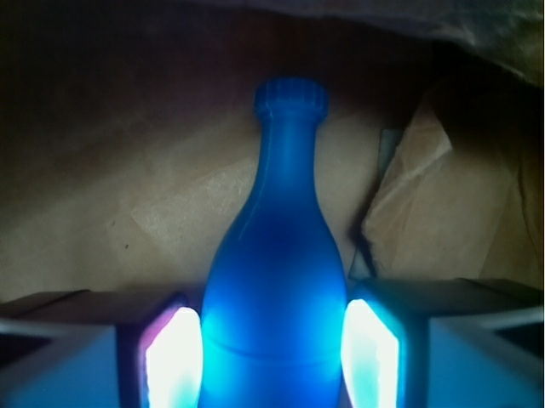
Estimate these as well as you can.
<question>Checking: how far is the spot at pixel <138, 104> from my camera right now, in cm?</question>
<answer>approx. 7.6cm</answer>
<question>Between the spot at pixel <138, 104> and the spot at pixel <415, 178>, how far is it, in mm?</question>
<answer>approx. 81mm</answer>
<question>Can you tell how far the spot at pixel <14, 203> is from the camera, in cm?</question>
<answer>approx. 7.3cm</answer>
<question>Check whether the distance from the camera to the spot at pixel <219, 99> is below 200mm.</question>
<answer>yes</answer>
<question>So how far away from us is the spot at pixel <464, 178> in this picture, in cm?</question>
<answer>approx. 8.2cm</answer>
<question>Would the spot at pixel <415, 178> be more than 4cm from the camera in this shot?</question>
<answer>yes</answer>
